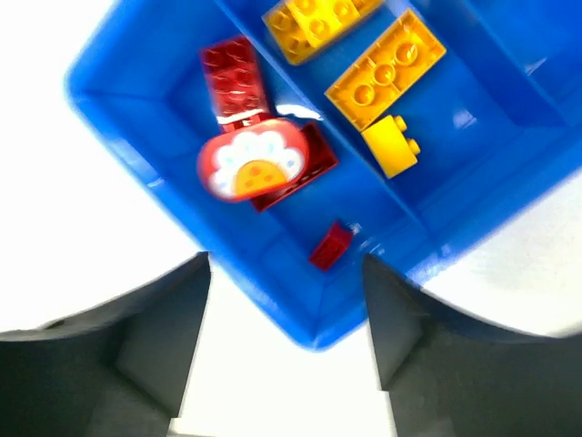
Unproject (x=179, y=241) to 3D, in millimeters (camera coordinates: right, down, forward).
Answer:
(-95, 20, 283)

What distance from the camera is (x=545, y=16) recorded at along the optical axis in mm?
205

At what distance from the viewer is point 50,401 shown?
56 mm

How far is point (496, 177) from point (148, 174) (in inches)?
7.05

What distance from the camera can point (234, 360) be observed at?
303 millimetres

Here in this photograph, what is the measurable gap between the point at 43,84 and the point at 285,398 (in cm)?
31.7

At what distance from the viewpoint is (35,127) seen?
278 mm

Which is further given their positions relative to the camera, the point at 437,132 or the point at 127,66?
the point at 437,132

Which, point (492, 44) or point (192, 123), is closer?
point (492, 44)

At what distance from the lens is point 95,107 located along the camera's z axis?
18.2 centimetres

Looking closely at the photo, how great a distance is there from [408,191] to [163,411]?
19.5 cm

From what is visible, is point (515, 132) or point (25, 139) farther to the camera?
point (25, 139)

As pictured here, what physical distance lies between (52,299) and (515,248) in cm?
38.2

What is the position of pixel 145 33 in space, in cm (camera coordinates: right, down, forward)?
(-7.9, -9.4, 18.1)

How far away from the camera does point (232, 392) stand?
1.023 ft

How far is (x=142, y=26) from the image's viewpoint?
177 mm

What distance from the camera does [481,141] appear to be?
0.739 feet
